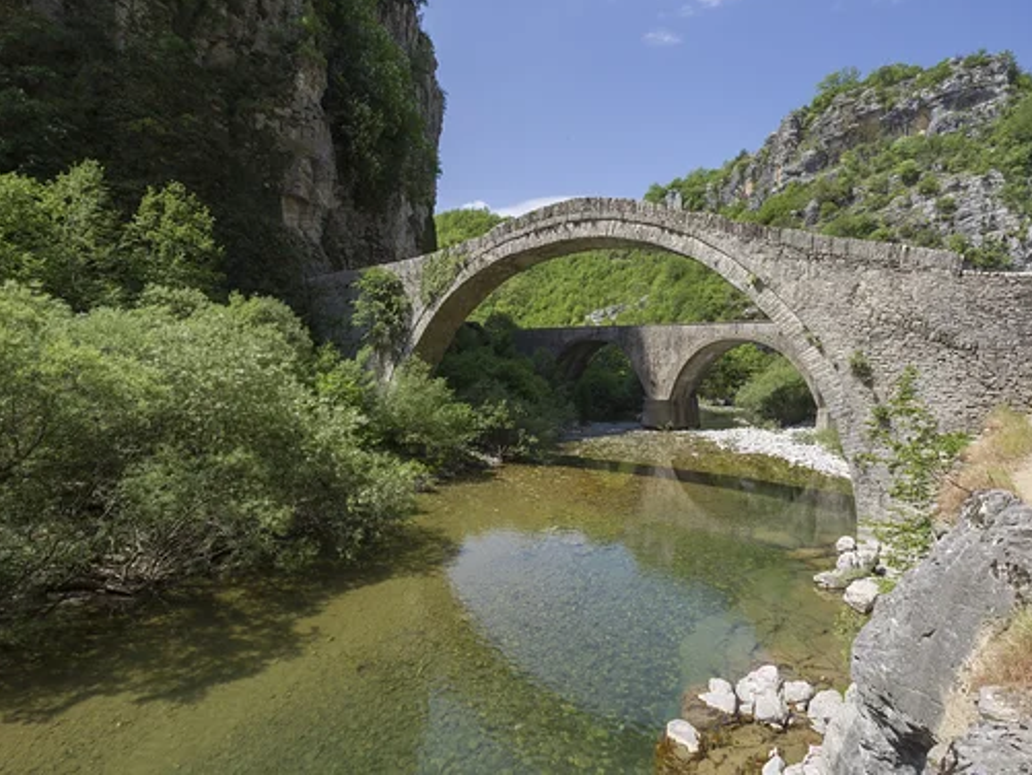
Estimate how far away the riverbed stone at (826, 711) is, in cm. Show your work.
Edges: (836, 690), (811, 728)
Real size ≈ 34.6 cm
Size in the image = √((836 - 811)² + (728 - 690)²) = 45 px
Focal length ≈ 600 px
Depth = focal length · real size / size in the image = 600 · 34.6 / 45 = 461.3 cm
